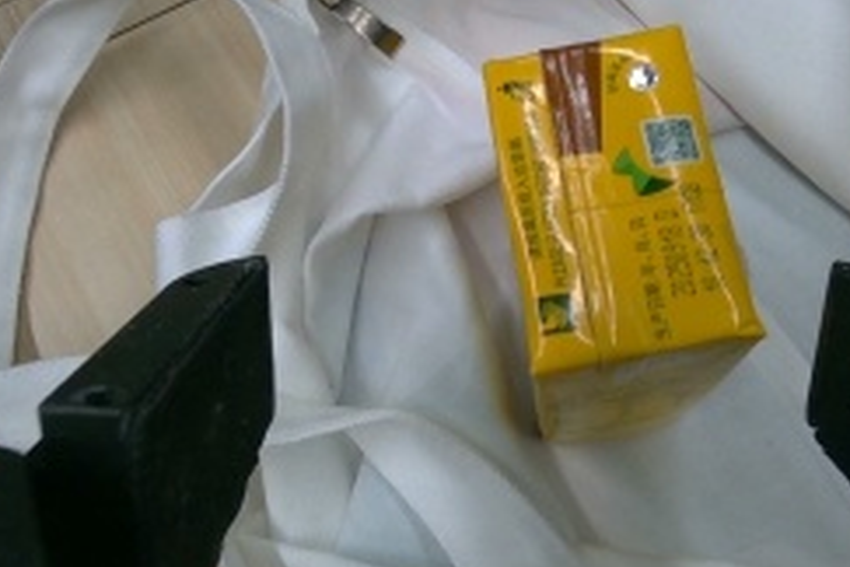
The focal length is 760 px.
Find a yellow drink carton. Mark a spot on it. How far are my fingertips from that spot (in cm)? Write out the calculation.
Where the fingertips would meet: at (528, 289), depth ~ 11.2 cm
Yellow drink carton: at (620, 229), depth ~ 13.4 cm
Forward = object depth - fingertip depth = 13.4 - 11.2 = 2.2 cm
Right of the fingertips ~ 1.8 cm
Down from the fingertips ~ -0.9 cm
Distance = sqrt(forward**2 + right**2 + down**2) = sqrt(2.2**2 + 1.8**2 + (-0.9)**2) = 3.0 cm
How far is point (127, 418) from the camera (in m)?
0.064
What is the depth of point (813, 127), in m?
0.236
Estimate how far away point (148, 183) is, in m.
0.259
